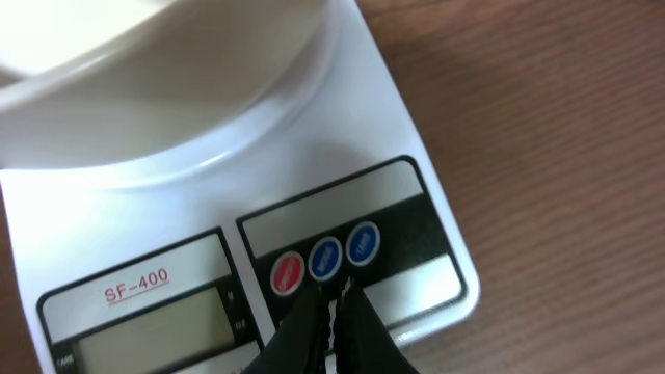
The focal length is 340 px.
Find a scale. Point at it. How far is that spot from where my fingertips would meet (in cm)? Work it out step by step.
Where the fingertips would meet: at (332, 306), depth ≈ 9.5 cm
Scale: at (167, 260), depth ≈ 11.8 cm
Ahead = object depth − fingertip depth = 11.8 − 9.5 = 2.3 cm
Right of the fingertips ≈ -5.8 cm
Down from the fingertips ≈ -0.8 cm
Distance = √(ahead² + right² + down²) = √(2.3² + (-5.8)² + (-0.8)²) = 6.3 cm
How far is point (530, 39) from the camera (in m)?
0.155
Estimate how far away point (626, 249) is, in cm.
13.4
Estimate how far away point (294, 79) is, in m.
0.119
